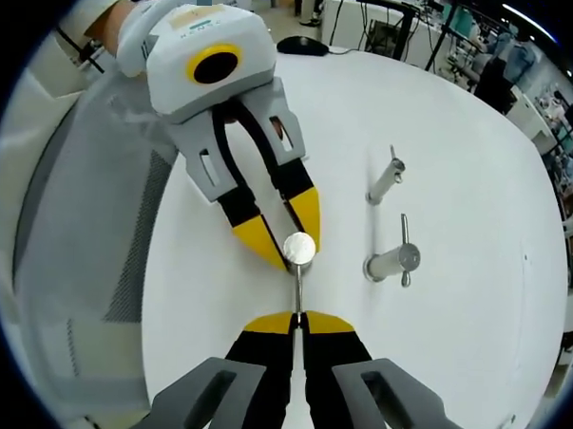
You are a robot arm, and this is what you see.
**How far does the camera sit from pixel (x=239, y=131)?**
approximately 23.8 centimeters

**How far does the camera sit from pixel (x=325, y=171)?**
approximately 21.1 centimeters

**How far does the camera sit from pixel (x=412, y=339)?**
approximately 14.2 centimeters

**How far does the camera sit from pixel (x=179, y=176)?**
approximately 21.7 centimeters

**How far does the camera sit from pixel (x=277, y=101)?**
approximately 11.6 centimeters

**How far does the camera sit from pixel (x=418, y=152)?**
approximately 22.2 centimeters

